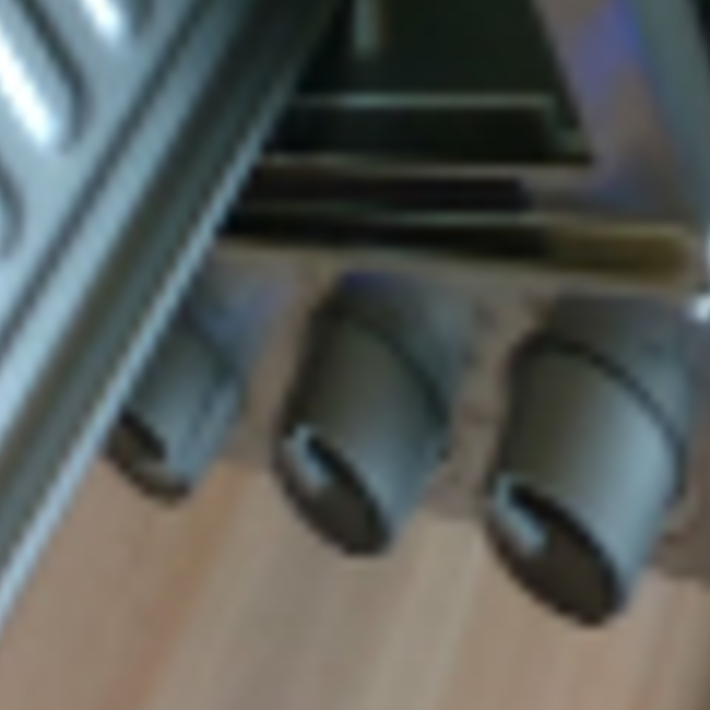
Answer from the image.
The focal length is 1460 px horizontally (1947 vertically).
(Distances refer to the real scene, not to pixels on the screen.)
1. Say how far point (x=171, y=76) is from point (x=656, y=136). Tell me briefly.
Looks like 10.6 centimeters.
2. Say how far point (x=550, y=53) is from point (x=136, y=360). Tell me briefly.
Looks like 9.0 centimeters.
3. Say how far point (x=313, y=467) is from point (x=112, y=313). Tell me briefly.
Looks like 4.9 centimeters.
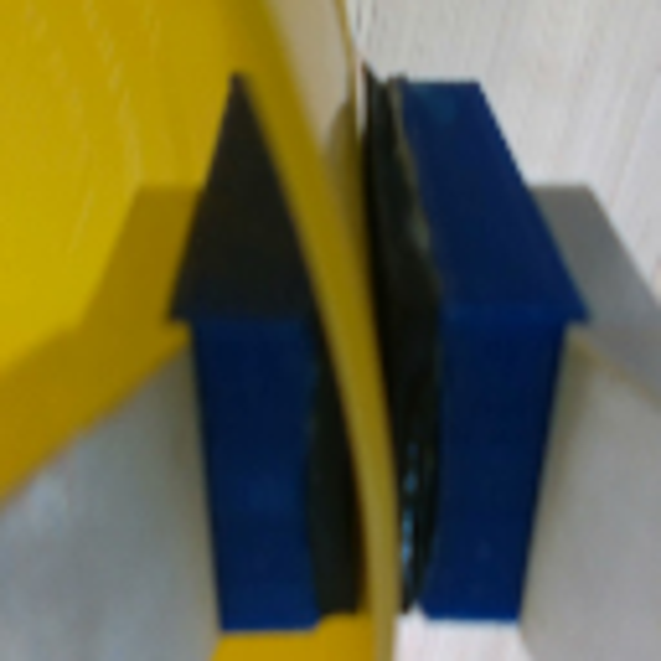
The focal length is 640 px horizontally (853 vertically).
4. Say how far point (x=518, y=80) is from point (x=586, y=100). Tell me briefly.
Looks like 3.3 centimeters.
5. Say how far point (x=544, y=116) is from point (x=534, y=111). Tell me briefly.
Looks like 0.5 centimeters.
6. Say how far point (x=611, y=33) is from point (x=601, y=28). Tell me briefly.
Looks like 0.5 centimeters.
